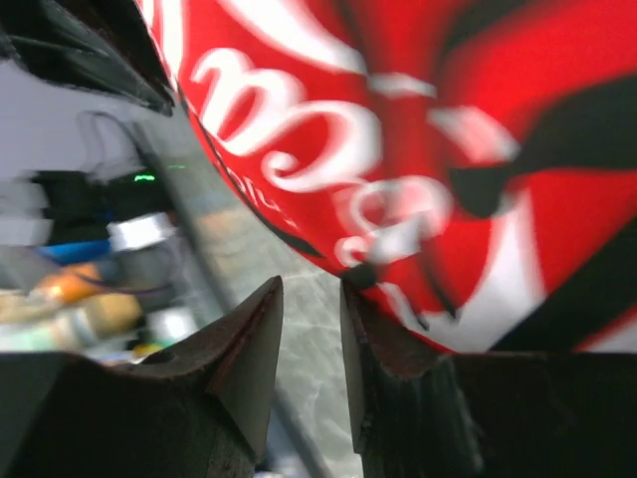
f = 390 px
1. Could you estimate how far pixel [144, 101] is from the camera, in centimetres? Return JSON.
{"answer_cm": 20.4}
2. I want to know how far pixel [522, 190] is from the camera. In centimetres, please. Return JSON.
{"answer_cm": 6.7}
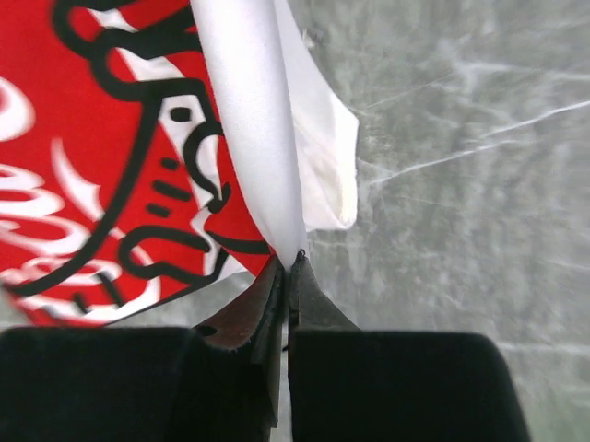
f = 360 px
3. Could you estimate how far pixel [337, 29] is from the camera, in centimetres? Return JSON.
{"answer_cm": 19.3}
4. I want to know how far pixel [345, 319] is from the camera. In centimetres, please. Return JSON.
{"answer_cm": 8.5}
